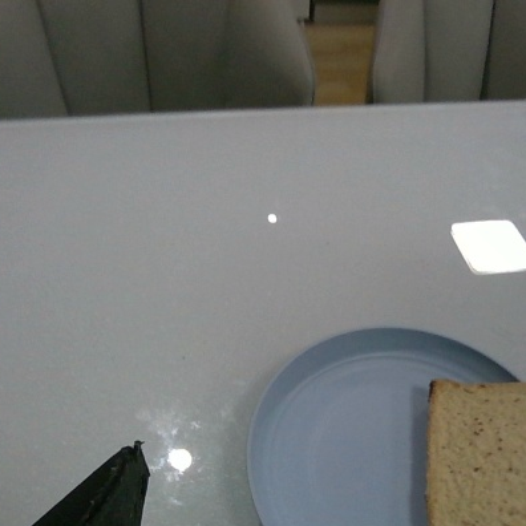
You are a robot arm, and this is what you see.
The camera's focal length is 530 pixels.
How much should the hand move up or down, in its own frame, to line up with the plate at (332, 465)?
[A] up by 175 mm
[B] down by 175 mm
[B] down by 175 mm
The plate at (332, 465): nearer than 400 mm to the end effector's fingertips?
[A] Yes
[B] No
[A] Yes
